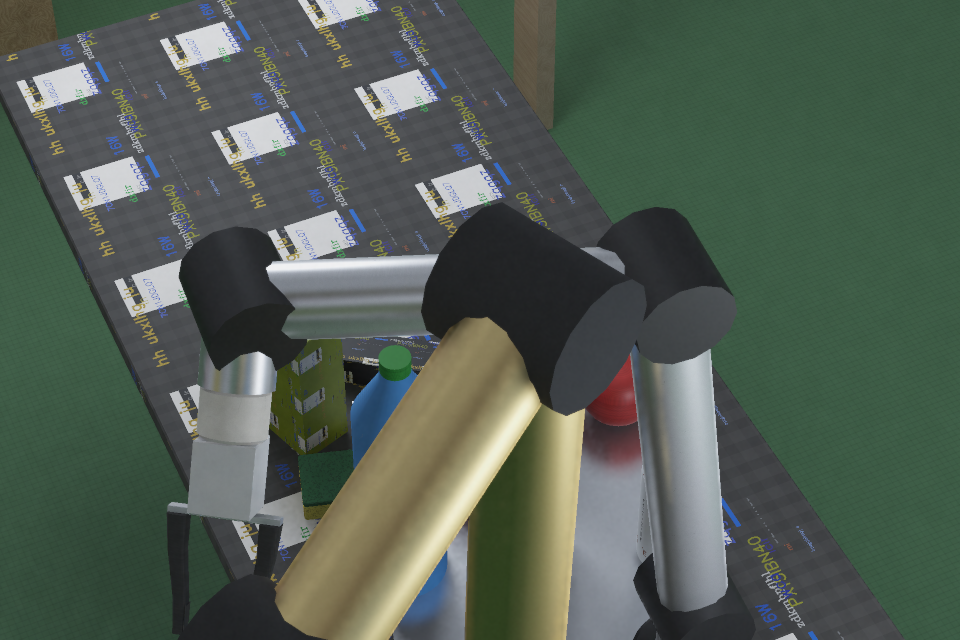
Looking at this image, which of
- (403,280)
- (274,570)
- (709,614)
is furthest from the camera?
(274,570)

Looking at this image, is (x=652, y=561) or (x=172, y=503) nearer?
(x=172, y=503)

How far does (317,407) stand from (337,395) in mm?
27

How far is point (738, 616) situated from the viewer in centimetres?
218.1

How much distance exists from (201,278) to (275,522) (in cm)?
21.2

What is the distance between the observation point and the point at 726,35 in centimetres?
416.2

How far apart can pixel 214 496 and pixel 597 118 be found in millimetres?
2165

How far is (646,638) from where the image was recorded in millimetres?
2296

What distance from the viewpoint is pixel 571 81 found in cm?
408.2

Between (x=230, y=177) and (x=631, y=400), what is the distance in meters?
0.599

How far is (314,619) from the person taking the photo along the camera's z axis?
1541 mm

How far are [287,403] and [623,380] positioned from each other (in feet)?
1.141

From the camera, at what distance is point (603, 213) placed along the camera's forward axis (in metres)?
2.740

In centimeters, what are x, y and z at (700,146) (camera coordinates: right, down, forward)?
(36.7, -28.9, 397.1)

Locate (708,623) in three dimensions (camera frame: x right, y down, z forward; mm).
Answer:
(208, 276, 2171)

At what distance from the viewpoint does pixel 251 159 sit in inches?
110.34

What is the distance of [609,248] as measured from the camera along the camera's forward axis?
1874mm

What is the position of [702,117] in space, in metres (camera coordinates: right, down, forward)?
(0.375, -0.341, 4.019)

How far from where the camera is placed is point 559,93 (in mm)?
4061

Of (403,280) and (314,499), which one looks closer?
(403,280)

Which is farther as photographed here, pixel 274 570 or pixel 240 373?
pixel 274 570

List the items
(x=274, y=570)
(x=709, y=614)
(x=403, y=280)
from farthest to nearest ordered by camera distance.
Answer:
(x=274, y=570) > (x=709, y=614) > (x=403, y=280)

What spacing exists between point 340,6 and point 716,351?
966 mm
